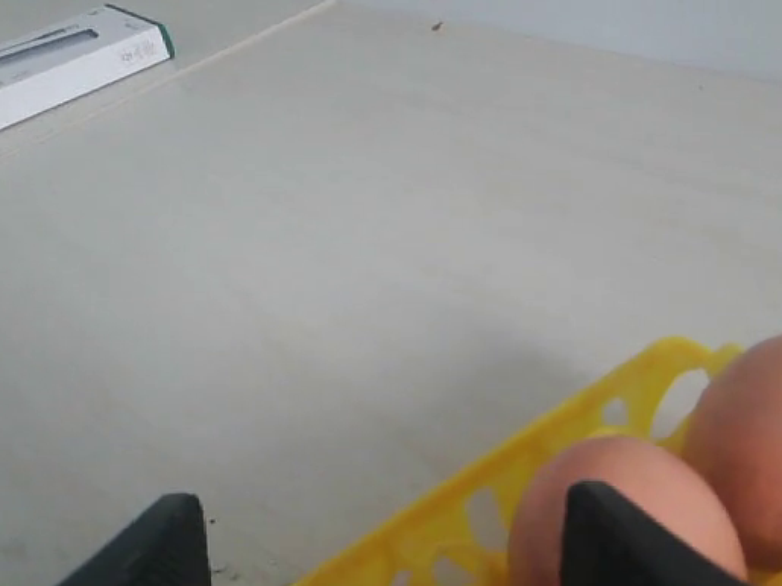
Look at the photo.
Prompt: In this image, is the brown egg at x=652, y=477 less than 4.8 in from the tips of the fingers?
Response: yes

